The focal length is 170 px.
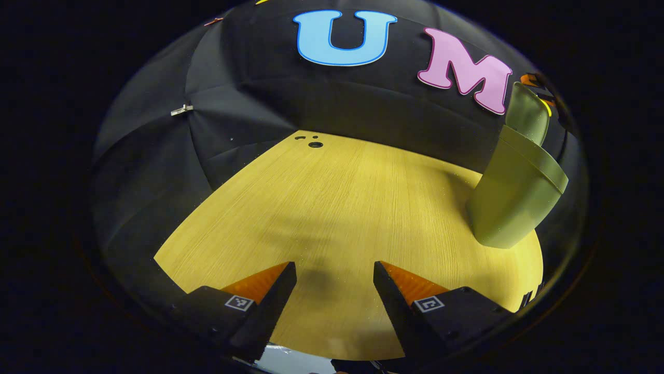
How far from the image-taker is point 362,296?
0.200m

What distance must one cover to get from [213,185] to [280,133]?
415mm

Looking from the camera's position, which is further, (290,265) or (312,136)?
(312,136)

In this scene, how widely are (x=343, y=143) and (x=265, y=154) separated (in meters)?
0.307

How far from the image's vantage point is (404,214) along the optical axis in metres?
0.351

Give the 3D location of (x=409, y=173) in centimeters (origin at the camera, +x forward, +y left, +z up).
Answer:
(49.6, -24.8, 6.6)

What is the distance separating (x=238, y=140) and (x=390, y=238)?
0.720 m

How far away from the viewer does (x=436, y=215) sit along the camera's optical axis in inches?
13.87

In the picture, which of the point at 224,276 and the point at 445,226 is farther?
the point at 445,226

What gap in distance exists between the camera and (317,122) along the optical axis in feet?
2.010

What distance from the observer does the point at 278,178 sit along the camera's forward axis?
421 mm

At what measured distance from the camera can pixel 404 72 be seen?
14.00 inches

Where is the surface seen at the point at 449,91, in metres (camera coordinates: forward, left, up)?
(0.342, -0.382, 0.372)

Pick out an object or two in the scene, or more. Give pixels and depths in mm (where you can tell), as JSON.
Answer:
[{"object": "garbage bin", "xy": [511, 202]}, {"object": "desk", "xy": [332, 208], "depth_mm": 351}]

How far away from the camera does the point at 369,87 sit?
440 mm

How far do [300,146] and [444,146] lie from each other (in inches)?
22.32

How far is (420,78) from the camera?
0.351 metres

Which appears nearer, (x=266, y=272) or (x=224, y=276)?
(x=266, y=272)
